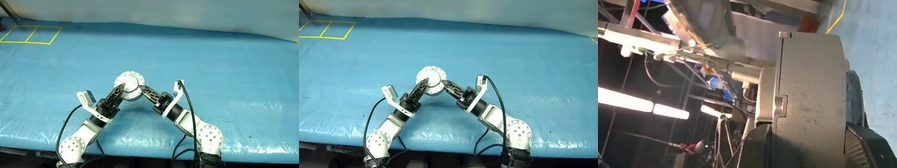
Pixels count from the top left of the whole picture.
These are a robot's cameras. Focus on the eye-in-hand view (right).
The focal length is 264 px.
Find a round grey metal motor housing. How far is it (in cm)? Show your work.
Location: (806, 142)
Endpoints: (773, 126), (844, 129)
Size in pixels = √((844 − 773)² + (129 − 126)²) = 71 px
True size ≈ 2.5 cm
Distance from the camera = focal length × true size ÷ size in pixels = 264 × 2.5 ÷ 71 = 9.3 cm
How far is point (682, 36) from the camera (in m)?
0.857
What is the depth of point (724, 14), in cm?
99.4
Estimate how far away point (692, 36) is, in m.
0.824
